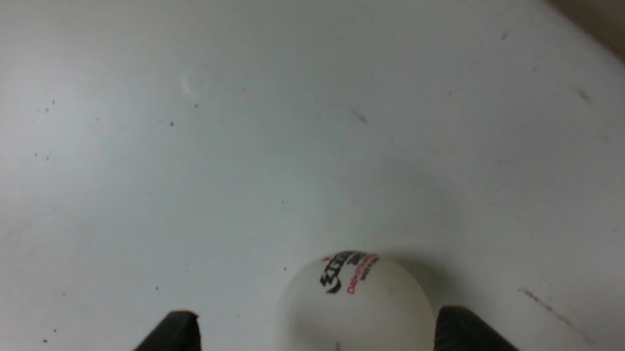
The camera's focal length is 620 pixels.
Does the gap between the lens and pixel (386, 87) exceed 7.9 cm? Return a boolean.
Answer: True
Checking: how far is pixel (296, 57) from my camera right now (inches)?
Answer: Around 6.9 in
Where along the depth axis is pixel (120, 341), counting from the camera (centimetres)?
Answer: Around 17.7 cm
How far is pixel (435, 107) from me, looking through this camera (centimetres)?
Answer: Around 17.2 cm
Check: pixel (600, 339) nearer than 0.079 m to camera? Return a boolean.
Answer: False
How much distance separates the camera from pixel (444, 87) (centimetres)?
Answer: Around 17.2 cm
